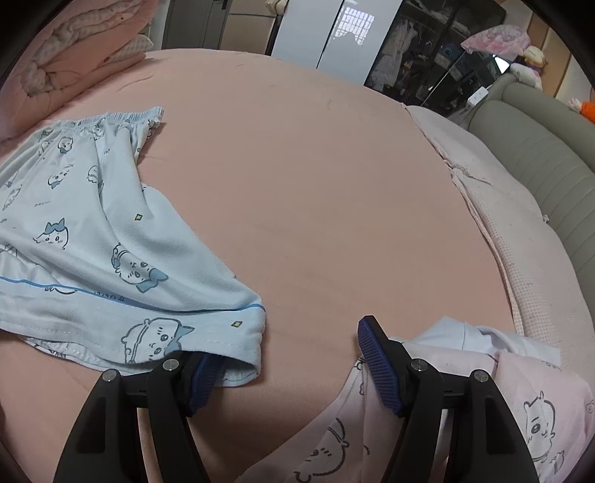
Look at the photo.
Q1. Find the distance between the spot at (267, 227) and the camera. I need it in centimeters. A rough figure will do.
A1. Around 16cm.

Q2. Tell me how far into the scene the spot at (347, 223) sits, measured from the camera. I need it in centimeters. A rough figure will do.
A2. Looks like 19cm.

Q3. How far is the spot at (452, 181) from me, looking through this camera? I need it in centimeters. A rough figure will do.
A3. The camera is 37cm from the spot at (452, 181).

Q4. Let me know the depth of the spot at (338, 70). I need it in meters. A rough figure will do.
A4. I'd estimate 1.23m.

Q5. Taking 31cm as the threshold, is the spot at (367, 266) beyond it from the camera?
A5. No

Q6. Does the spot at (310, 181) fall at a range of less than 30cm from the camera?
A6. Yes

